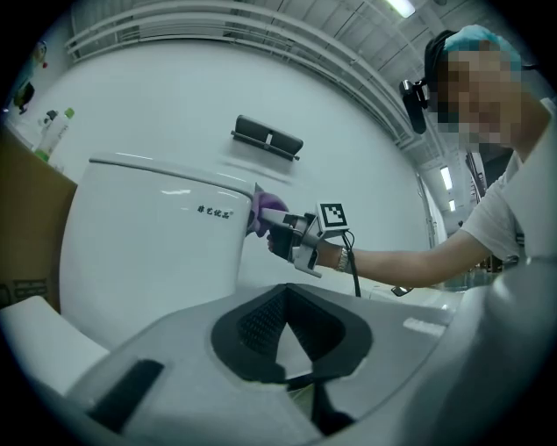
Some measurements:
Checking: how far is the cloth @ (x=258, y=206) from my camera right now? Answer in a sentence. I'd say 11 inches.
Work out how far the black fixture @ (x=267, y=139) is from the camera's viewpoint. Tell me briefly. Around 18 inches.
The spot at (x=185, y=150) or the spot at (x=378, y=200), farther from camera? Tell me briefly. The spot at (x=378, y=200).
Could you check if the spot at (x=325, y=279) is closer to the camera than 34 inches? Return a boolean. True
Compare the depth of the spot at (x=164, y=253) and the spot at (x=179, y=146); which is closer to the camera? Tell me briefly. The spot at (x=164, y=253), by the look of it.
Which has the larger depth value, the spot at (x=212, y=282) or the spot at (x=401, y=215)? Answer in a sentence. The spot at (x=401, y=215) sits farther back.
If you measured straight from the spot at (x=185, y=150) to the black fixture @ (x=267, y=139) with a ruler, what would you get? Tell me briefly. Best guess: 13 inches.
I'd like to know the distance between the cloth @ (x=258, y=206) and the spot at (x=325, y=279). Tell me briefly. Looks like 17 inches.
